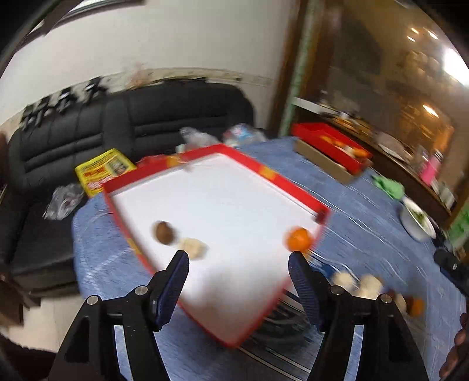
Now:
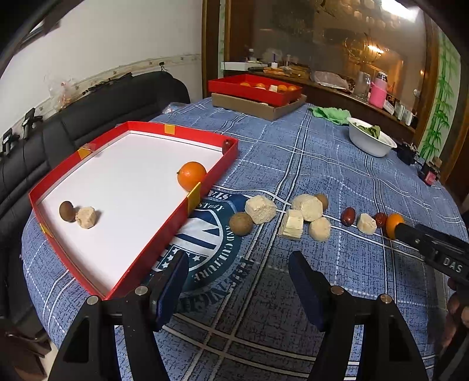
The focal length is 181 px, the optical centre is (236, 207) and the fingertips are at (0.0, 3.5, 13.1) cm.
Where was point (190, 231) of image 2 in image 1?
[294, 289]
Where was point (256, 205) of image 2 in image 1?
[342, 279]
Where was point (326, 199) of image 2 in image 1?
[382, 282]
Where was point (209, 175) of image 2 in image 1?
[311, 242]
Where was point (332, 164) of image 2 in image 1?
[386, 246]
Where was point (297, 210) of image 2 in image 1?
[366, 289]
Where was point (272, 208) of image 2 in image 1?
[352, 284]
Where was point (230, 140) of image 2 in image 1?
[325, 209]
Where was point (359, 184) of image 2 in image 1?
[402, 268]
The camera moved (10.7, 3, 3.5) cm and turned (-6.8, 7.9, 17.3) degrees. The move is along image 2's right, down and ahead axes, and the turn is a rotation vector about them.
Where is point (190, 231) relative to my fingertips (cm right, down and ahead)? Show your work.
Match in image 1: (294, 289)
Lens distortion: too large to triangulate
Depth: about 17.2 cm
Right of the camera = (x - centre x) * depth / focal length = (190 - 236) * 17.2 / 181 = -4.4 cm
Down from the camera = (y - centre y) * depth / focal length = (231 - 207) * 17.2 / 181 = 2.3 cm
Offset = (right, down, depth) - fingertips = (-4.4, 2.3, 17.2) - (0.0, 3.5, 13.1) = (-4.4, -1.2, 4.1) cm
If I closed now, would that point be between the fingertips? no
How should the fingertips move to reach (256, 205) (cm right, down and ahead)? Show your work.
Match in image 1: (342, 279)
Lens distortion: too large to triangulate
Depth: about 17.1 cm
Right of the camera = (x - centre x) * depth / focal length = (256 - 236) * 17.1 / 181 = 1.9 cm
Down from the camera = (y - centre y) * depth / focal length = (205 - 207) * 17.1 / 181 = -0.2 cm
Offset = (right, down, depth) - fingertips = (1.9, -0.2, 17.1) - (0.0, 3.5, 13.1) = (1.9, -3.7, 4.0) cm
If I closed now, would that point be between the fingertips? no
